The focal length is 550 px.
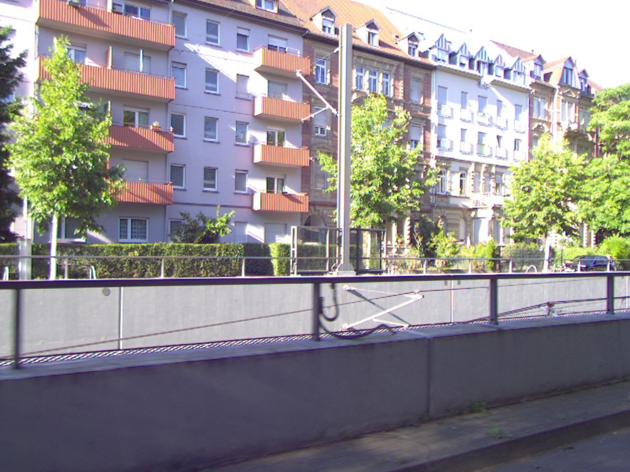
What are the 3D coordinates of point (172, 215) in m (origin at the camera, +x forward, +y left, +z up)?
(31.33, 8.40, 1.19)

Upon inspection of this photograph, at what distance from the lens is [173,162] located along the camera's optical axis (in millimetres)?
31369

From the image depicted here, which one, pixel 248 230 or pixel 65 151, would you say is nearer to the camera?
pixel 65 151

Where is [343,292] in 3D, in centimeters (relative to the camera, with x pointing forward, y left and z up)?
(1432, -69, -142)

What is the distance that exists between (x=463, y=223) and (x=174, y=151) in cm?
2606

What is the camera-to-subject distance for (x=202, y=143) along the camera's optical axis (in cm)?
3232

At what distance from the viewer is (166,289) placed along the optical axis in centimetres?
1134

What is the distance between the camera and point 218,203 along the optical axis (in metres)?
32.9

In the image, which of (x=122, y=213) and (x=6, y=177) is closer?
(x=6, y=177)

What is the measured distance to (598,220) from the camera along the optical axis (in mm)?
57098

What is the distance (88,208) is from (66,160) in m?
1.78

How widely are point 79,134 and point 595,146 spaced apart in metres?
55.7

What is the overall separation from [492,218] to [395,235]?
9.66 metres

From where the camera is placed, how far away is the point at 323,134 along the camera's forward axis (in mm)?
38014

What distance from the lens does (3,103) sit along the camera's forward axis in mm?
20277

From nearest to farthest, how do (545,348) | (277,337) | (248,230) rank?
(545,348) < (277,337) < (248,230)

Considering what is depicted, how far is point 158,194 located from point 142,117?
4.63 m

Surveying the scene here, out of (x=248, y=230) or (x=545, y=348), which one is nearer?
(x=545, y=348)

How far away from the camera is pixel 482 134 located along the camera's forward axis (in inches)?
1914

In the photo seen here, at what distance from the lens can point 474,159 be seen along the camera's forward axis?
157 ft

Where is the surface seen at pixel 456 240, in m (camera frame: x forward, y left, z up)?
(46.42, -11.31, -0.34)

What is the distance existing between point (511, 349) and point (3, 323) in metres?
8.57

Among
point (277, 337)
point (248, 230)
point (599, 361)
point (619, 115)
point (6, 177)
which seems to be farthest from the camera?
point (619, 115)
